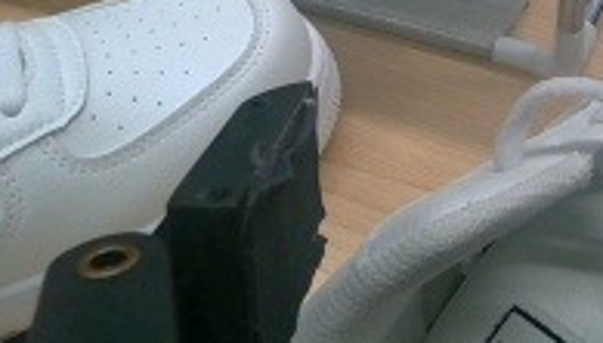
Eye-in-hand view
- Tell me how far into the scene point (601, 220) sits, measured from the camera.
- Approx. 14.0 centimeters.
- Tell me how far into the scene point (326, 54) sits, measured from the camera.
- Approx. 24.0 centimeters.
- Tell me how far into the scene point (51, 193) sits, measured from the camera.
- Approx. 20.2 centimeters.
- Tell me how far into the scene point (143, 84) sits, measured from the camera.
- Approx. 21.0 centimeters.
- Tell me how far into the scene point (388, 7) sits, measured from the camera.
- Approx. 29.3 centimeters.
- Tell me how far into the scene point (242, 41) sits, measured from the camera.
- Approx. 21.9 centimeters.
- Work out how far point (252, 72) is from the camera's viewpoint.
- Approx. 21.5 centimeters.
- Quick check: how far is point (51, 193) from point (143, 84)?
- Approx. 3.9 centimeters.
